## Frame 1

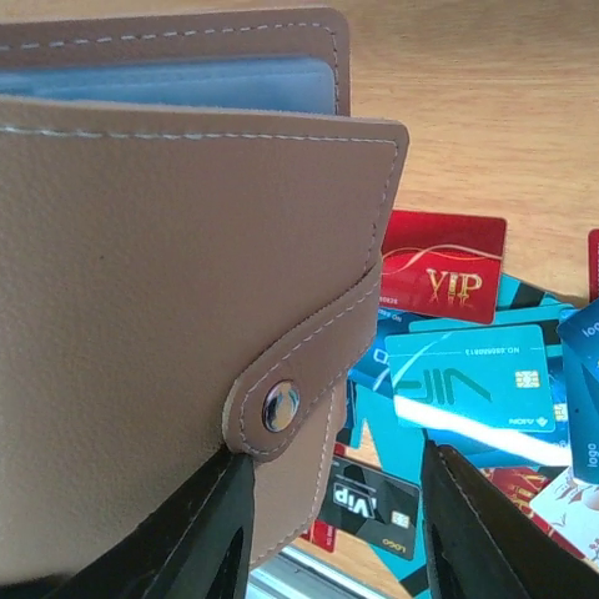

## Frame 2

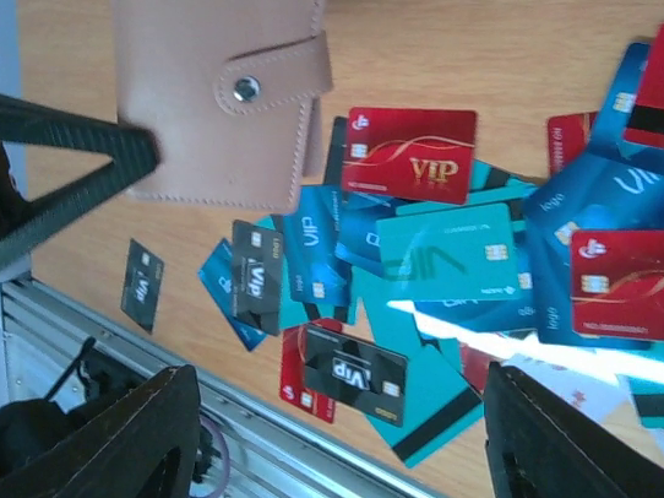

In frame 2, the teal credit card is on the right.
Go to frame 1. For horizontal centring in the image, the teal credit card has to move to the left.
